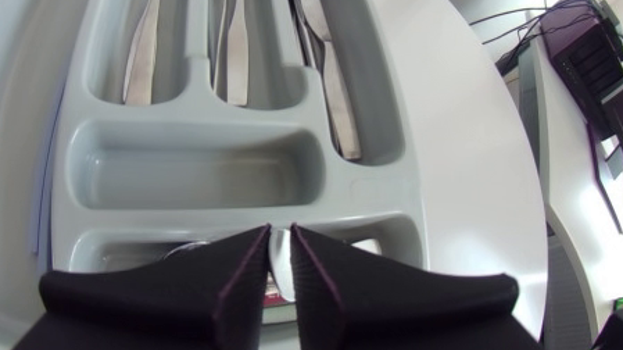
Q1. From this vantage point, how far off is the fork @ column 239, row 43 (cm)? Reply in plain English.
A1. The z-distance from the camera to the fork @ column 239, row 43 is 21.2 cm.

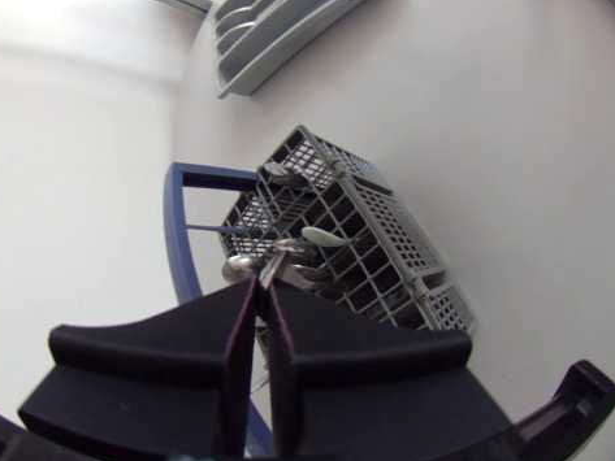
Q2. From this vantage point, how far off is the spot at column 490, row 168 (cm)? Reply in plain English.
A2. The z-distance from the camera to the spot at column 490, row 168 is 23.6 cm.

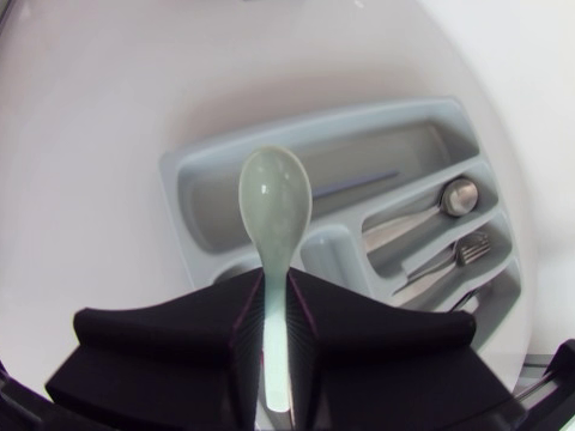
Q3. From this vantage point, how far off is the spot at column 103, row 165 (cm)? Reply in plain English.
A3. The z-distance from the camera to the spot at column 103, row 165 is 19.5 cm.

